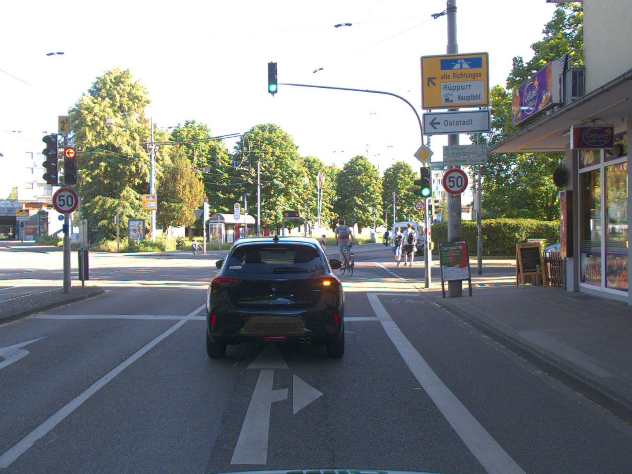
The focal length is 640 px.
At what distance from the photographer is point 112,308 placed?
12644 mm

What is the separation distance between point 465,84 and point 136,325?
912cm

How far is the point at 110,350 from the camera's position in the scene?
8.16m

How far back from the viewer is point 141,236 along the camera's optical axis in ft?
173

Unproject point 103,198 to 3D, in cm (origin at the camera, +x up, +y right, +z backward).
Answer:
(327, -1873, -5589)

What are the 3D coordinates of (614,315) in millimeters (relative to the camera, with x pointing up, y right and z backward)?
(-1180, 4722, -10201)

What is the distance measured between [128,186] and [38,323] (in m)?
48.2

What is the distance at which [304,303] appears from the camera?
7260mm

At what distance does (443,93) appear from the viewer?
1488cm

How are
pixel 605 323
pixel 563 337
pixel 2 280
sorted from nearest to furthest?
pixel 563 337
pixel 605 323
pixel 2 280

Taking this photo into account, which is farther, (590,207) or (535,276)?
(535,276)

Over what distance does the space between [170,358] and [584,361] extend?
4.70 metres

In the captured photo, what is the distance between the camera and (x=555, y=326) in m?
9.43

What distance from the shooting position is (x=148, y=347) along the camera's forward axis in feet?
27.3

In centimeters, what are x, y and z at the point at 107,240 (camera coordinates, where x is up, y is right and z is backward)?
(-30, -1876, -5690)

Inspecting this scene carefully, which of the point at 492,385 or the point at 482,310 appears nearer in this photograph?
the point at 492,385

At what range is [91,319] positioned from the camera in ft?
36.3

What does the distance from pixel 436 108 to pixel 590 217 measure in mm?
4120

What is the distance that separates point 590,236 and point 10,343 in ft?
38.0

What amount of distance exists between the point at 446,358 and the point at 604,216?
6774mm

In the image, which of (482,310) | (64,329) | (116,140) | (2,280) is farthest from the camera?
(116,140)

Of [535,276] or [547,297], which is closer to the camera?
[547,297]

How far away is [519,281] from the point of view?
61.6 feet
